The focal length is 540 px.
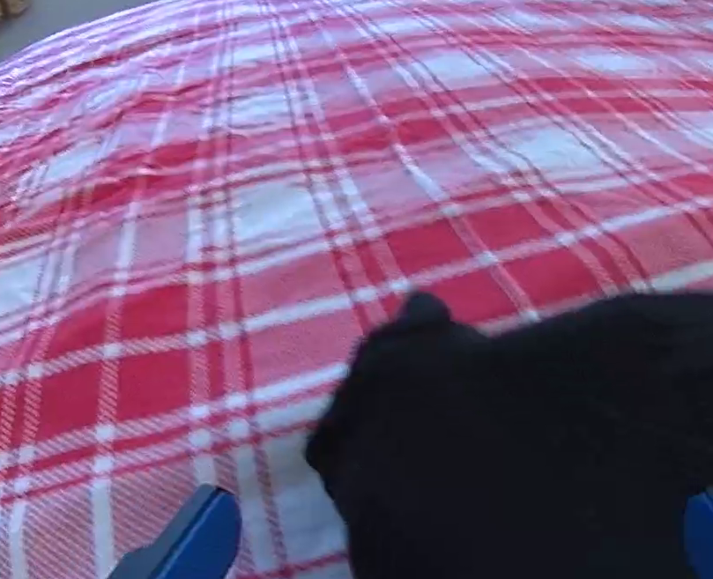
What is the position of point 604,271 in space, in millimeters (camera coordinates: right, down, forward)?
(98, -8, 199)

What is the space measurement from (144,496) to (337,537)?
0.207 ft

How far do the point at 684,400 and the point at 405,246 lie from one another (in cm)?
13.2

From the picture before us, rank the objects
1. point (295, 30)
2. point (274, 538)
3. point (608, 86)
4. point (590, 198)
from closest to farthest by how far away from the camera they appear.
point (274, 538) → point (590, 198) → point (608, 86) → point (295, 30)

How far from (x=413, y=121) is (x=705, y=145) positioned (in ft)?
0.62

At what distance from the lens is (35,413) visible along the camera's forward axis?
0.597 feet

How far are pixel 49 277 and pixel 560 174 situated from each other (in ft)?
0.89

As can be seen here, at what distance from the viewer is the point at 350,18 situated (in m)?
0.58

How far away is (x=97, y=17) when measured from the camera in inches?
66.87

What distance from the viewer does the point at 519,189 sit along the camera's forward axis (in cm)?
25.3

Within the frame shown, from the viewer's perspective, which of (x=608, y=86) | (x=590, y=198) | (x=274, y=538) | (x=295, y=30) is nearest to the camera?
(x=274, y=538)

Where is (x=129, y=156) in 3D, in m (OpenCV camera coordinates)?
(-0.159, -0.092, 0.344)

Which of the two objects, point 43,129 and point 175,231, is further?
point 43,129

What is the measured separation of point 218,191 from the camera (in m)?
0.29

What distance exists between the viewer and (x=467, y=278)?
0.21 meters

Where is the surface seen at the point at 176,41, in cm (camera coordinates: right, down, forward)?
(-24.3, -31.8, 62.2)

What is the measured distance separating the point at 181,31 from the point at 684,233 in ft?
2.30

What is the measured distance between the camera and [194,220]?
27.0 centimetres

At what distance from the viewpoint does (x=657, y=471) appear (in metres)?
0.12

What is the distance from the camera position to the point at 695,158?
26.5cm

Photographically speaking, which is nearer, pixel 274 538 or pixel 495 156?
pixel 274 538

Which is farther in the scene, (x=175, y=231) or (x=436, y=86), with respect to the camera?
(x=436, y=86)

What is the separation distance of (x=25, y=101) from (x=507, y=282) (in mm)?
647
